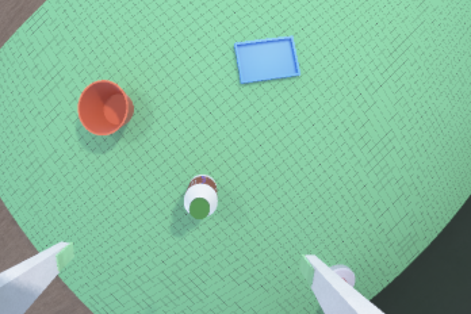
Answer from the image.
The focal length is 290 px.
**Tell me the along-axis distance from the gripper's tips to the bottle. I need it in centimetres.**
29.7 centimetres

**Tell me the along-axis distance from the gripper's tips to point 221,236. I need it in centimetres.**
41.3 centimetres

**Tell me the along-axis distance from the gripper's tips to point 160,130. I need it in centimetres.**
41.0 centimetres

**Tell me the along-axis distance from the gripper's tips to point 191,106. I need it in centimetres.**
40.9 centimetres

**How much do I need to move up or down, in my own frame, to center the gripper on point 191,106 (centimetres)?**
up 9.7 centimetres

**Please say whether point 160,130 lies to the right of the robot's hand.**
no

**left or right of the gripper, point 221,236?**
right

